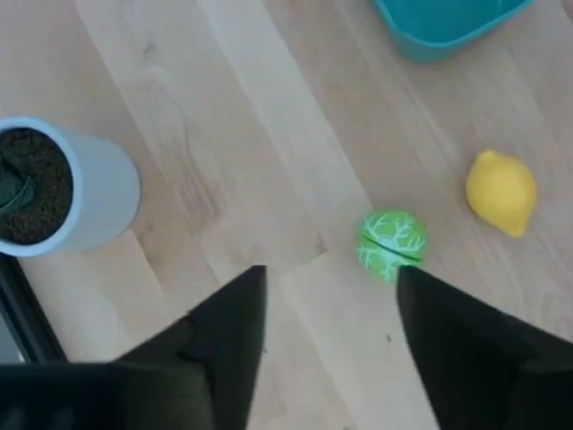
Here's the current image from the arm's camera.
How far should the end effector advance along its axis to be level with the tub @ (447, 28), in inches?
8.7 in
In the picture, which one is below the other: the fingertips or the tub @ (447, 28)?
the fingertips
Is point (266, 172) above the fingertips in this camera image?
yes
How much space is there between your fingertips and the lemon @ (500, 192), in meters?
0.192 m
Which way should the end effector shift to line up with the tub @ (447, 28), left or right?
right
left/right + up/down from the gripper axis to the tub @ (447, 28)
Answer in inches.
right by 3.9 in; up by 3.6 in
